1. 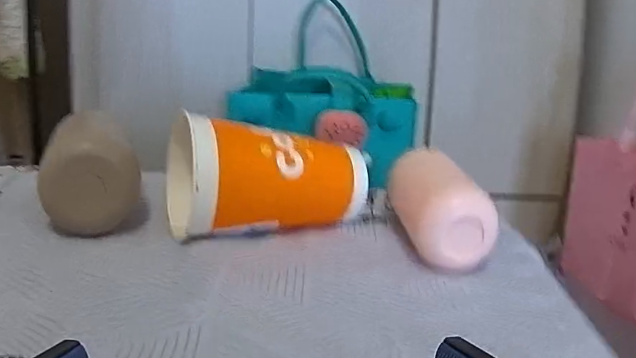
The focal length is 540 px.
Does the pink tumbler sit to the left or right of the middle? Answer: right
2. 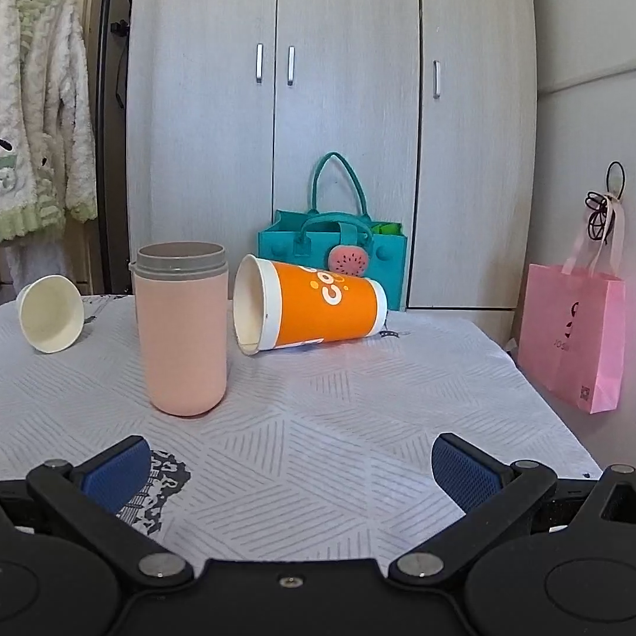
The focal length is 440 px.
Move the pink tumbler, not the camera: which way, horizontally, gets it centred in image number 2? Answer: right
